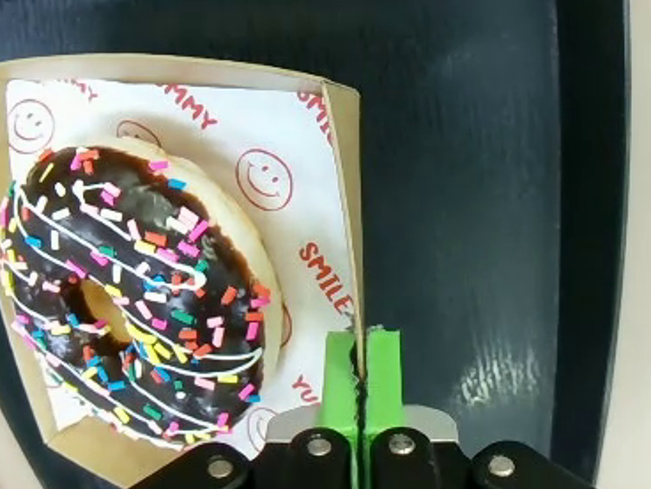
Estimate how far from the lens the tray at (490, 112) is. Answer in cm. 23.0 centimeters
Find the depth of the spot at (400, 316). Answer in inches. 10.7 inches
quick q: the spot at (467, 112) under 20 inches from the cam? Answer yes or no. yes
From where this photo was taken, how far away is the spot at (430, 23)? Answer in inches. 8.6 inches
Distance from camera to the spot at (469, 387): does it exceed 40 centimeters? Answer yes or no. no
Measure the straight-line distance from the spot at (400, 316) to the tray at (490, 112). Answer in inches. 3.7 inches
